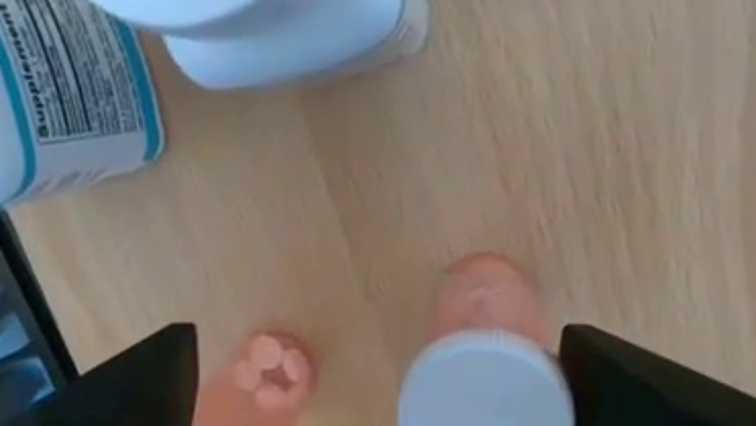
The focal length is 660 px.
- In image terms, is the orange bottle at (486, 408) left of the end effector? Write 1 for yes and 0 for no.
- 0
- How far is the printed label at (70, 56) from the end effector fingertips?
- 86 mm.
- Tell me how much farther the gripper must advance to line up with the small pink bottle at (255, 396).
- 43 mm.
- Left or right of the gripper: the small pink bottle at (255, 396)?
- Left.
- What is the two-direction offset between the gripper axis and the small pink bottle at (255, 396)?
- Left 28 mm, down 40 mm.
